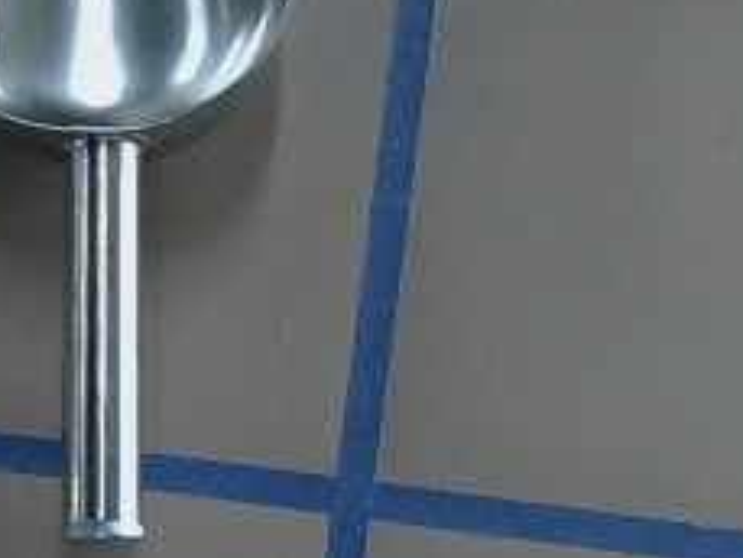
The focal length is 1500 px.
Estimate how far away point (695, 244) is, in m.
0.394
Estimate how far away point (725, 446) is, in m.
0.389
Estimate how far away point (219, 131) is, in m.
0.400
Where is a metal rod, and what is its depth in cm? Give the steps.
Location: (105, 452)
Edge pixels: (103, 141), (103, 540)
Span in the image = 540 − 141 = 399 px
Physical span ≈ 9.5 cm
Distance from the camera = focal length × physical span / span in the image = 1500 × 9.5 / 399 = 35.7 cm
